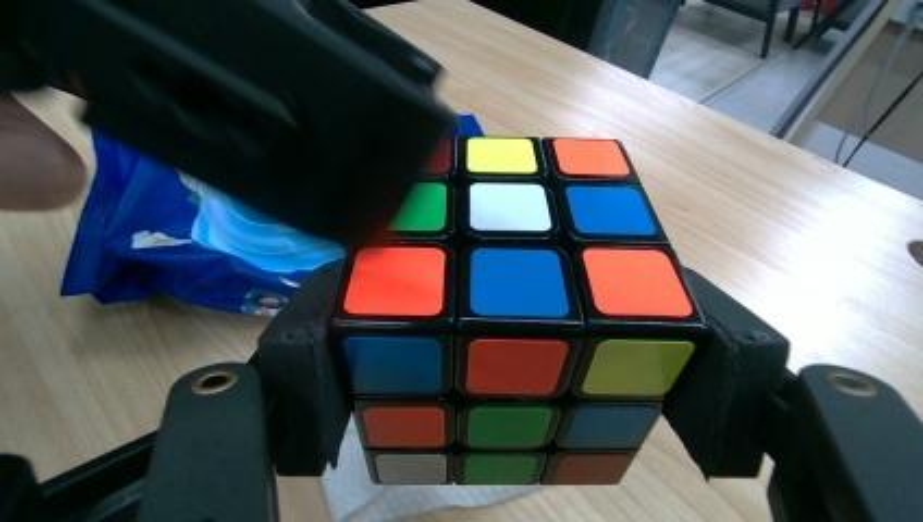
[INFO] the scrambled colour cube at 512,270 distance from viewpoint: 69 millimeters
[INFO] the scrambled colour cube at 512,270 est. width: 51 millimeters
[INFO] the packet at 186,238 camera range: 212 millimeters
